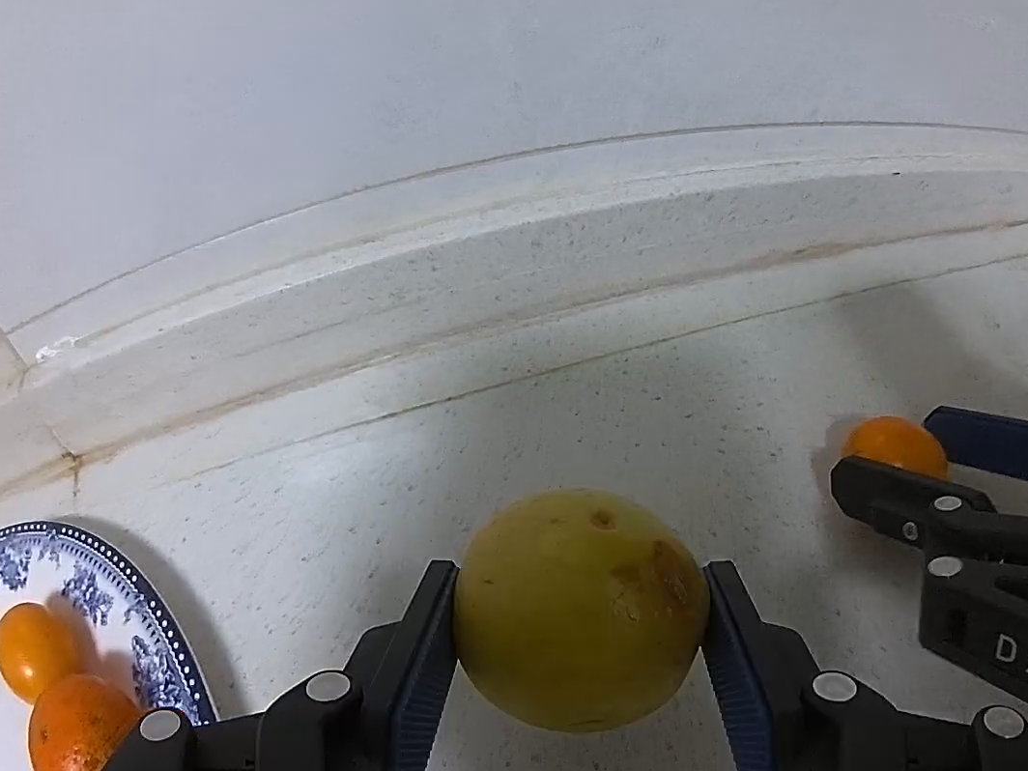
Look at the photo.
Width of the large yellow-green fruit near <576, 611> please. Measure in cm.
4.3 cm
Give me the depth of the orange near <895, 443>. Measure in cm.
15.7 cm
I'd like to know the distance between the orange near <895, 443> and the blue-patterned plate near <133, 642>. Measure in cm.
23.3 cm
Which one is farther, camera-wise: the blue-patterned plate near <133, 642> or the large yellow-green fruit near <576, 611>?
the blue-patterned plate
